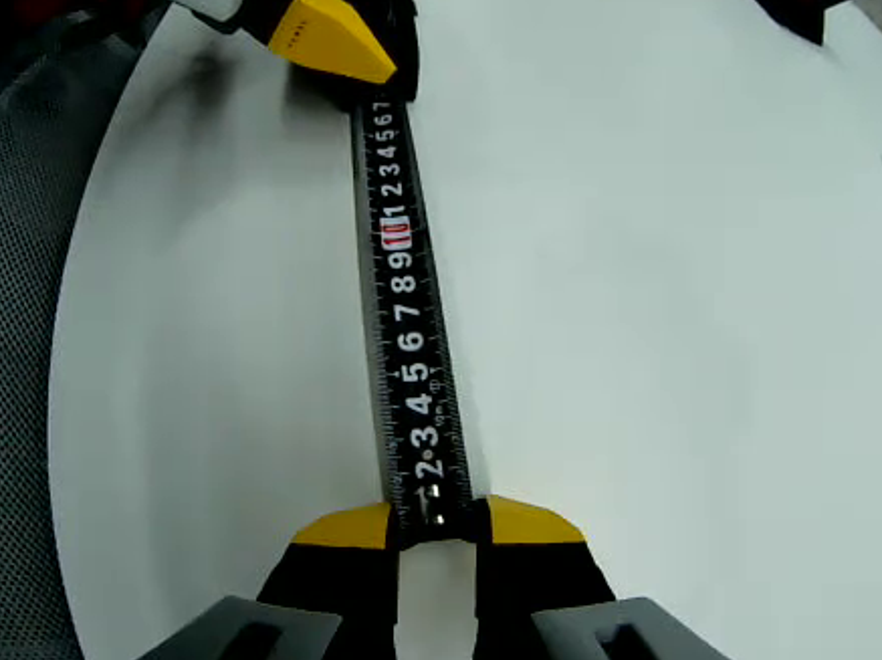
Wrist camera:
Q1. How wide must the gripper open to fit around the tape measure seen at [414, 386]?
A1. Roughly 2.3 centimeters

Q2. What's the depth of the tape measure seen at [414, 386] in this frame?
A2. Roughly 11.8 centimeters

